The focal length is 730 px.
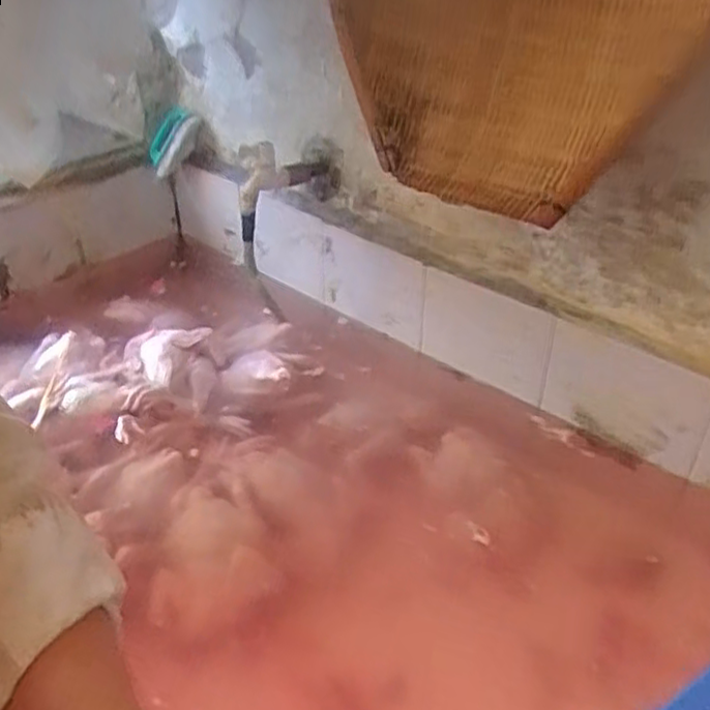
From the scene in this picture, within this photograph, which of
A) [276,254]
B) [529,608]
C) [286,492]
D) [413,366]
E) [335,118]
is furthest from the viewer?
[276,254]

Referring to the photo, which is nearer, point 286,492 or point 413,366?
point 286,492

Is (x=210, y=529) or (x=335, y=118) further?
(x=335, y=118)

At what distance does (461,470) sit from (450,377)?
0.176m

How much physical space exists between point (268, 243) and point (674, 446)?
2.284ft

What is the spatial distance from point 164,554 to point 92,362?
34.6cm

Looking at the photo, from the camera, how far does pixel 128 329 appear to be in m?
1.128

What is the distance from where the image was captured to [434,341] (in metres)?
1.059

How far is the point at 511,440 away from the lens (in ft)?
3.141

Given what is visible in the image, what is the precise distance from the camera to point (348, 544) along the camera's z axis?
83.1 centimetres

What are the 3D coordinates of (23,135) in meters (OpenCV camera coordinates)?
(-0.385, -0.256, 0.850)

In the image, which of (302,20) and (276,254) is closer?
(302,20)

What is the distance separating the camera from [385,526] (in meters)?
0.838

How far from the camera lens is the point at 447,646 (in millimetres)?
772

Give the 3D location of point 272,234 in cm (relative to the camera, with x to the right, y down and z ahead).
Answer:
(-13.5, -19.8, 120.3)

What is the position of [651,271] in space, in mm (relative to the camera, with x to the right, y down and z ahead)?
(336, -94, 829)

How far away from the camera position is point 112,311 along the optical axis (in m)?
1.129

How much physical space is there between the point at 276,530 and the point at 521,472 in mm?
316

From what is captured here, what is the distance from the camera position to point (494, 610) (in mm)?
796

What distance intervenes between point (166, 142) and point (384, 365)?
1.796ft

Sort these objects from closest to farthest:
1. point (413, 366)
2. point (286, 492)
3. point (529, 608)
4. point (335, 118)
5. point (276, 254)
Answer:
1. point (529, 608)
2. point (286, 492)
3. point (335, 118)
4. point (413, 366)
5. point (276, 254)

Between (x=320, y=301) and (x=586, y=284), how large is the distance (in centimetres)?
45.4

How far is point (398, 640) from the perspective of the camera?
783 millimetres
